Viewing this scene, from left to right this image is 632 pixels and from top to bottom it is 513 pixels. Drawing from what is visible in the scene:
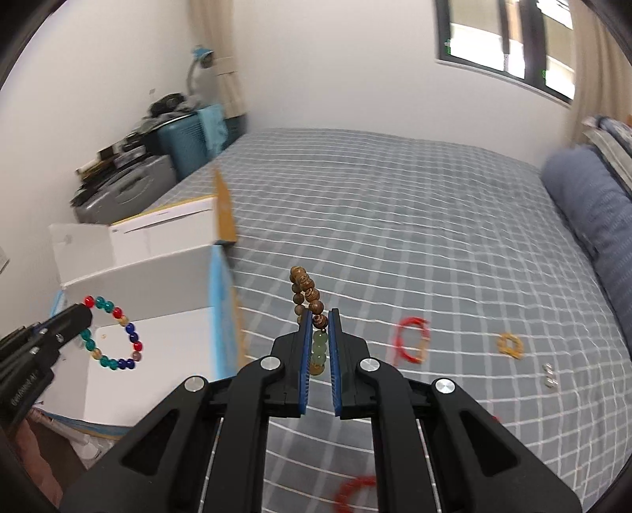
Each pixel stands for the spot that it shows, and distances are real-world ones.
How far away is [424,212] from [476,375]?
1.442 ft

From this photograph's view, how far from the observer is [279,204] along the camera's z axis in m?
0.655

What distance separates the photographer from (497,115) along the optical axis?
73.0 cm

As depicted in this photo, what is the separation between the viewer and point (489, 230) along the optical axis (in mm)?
527

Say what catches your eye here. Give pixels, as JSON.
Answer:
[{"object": "wooden bead bracelet", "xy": [306, 291]}]

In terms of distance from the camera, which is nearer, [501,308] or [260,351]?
[260,351]

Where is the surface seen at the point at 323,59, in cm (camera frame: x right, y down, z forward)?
(0.5, -90.6, 84.4)

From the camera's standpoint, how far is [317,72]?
897 mm

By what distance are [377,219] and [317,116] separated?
0.776 metres

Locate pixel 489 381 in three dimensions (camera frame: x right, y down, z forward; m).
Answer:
(0.229, 0.171, 0.242)

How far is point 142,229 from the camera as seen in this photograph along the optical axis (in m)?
0.469

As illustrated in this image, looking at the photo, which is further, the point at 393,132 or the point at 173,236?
the point at 393,132

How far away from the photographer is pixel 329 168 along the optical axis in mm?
827

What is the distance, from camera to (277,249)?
492mm

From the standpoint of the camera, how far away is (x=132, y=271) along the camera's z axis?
283 mm

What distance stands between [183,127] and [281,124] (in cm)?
51.1

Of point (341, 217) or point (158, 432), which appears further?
point (341, 217)

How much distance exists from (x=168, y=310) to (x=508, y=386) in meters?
0.547
